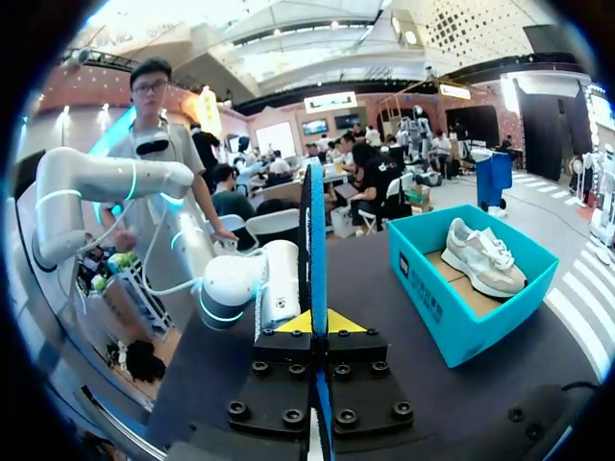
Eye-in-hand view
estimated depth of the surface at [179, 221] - 0.44 metres
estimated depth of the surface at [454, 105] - 4.36 metres
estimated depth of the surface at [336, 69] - 4.95 metres
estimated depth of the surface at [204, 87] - 3.74 metres
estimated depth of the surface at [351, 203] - 2.10 metres
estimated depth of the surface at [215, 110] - 4.16 metres
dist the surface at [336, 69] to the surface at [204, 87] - 4.16 metres
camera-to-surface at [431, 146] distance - 3.47 metres
